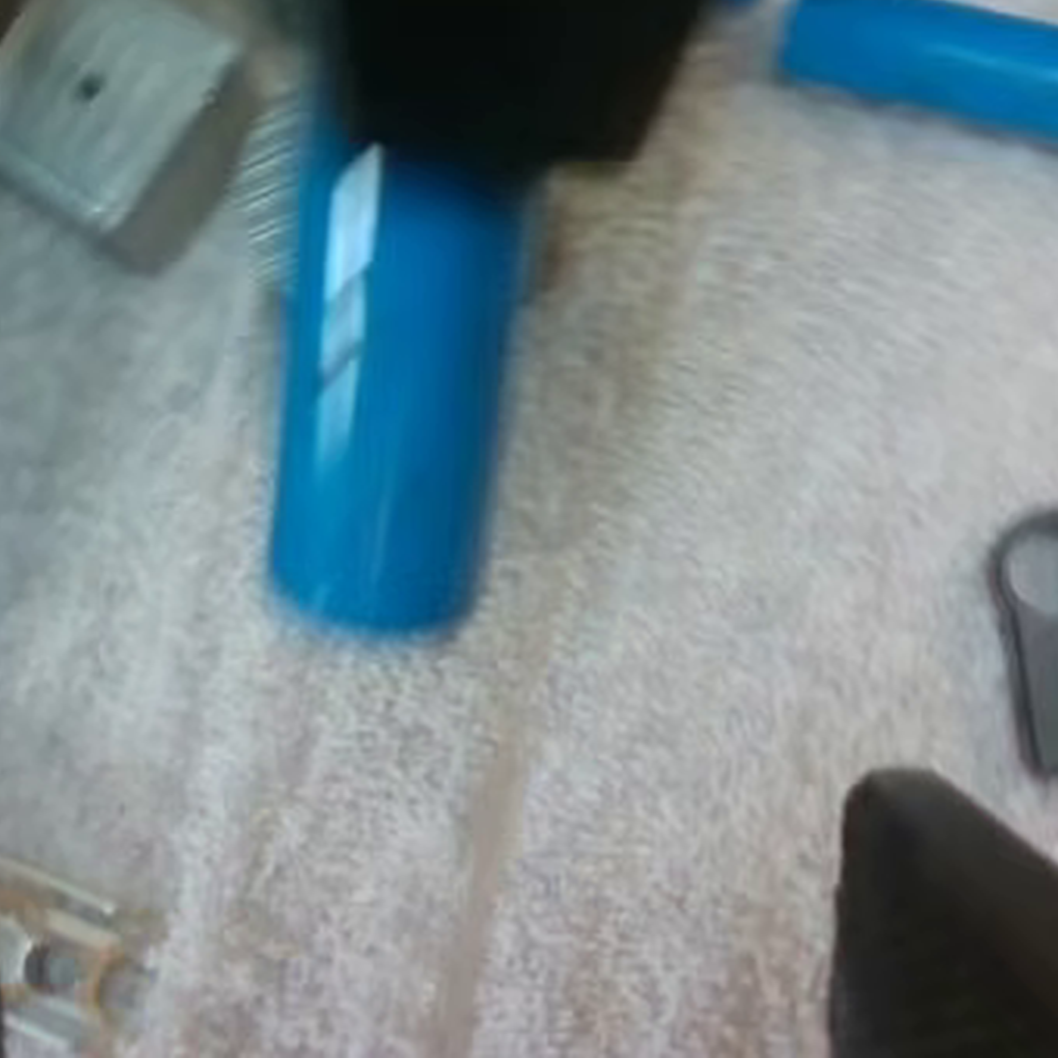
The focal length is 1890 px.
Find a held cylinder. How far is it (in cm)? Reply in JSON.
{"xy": [390, 387], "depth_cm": 13.5}
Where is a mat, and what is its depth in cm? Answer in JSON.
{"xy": [860, 374], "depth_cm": 31.4}
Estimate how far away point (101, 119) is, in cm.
32.9
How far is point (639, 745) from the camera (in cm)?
31.1
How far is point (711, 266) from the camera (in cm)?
32.5
